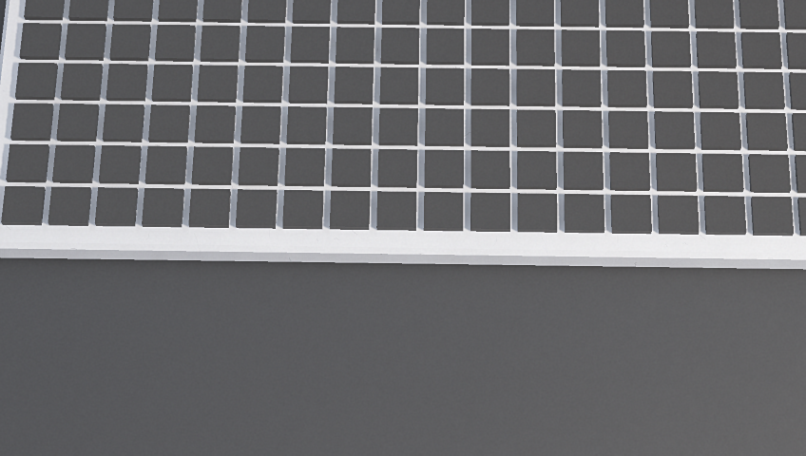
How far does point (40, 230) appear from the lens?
76.2 cm

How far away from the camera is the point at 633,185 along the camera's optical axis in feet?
2.51

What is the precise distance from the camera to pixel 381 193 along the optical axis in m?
0.76

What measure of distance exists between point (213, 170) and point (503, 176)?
0.12m

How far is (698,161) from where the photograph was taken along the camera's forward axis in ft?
2.53

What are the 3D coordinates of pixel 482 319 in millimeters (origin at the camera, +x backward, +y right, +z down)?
(-761, 32, 37)

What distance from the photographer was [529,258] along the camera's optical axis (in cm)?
76.1

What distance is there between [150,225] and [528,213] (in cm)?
15.3

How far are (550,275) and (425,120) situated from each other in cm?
8.3

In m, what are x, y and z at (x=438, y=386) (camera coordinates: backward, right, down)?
(-0.750, 0.014, 0.063)

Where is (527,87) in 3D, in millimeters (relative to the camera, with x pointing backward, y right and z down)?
(-783, 52, -58)

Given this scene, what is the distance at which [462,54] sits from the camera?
31.07 inches

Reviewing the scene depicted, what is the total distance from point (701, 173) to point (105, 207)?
244 mm

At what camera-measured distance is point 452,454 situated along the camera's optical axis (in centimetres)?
73.8

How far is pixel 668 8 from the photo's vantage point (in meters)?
0.80

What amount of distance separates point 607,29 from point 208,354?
8.55 inches

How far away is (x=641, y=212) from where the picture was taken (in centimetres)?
76.0

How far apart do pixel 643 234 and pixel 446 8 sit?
130mm
